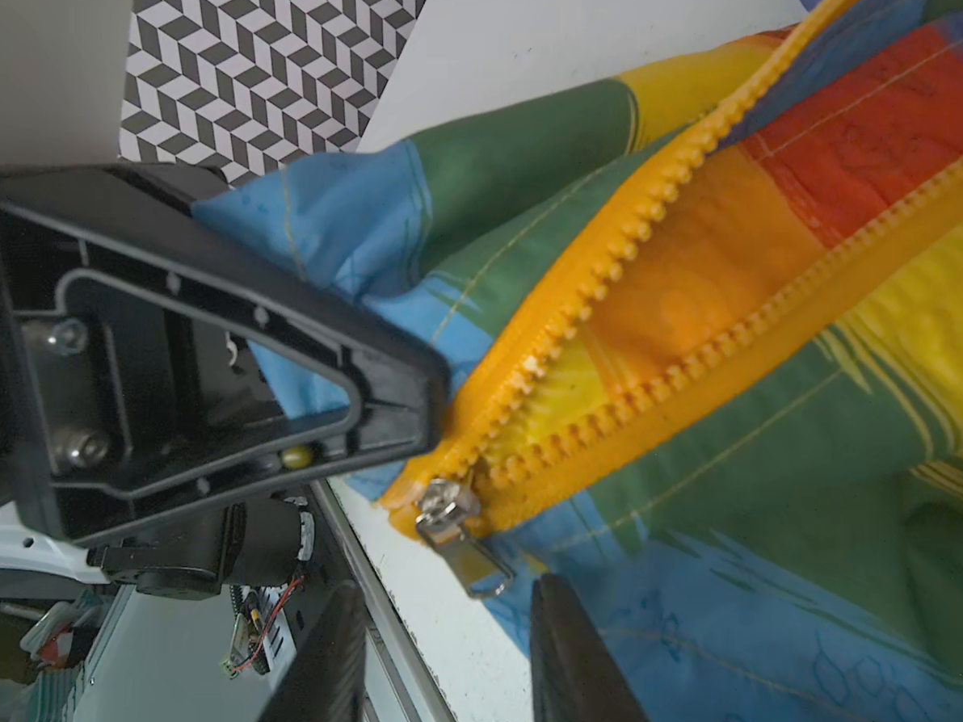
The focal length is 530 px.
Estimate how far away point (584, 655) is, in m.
0.07
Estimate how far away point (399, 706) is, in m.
0.34
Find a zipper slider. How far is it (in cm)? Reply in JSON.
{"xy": [447, 505], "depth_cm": 9.4}
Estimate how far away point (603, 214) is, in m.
0.09
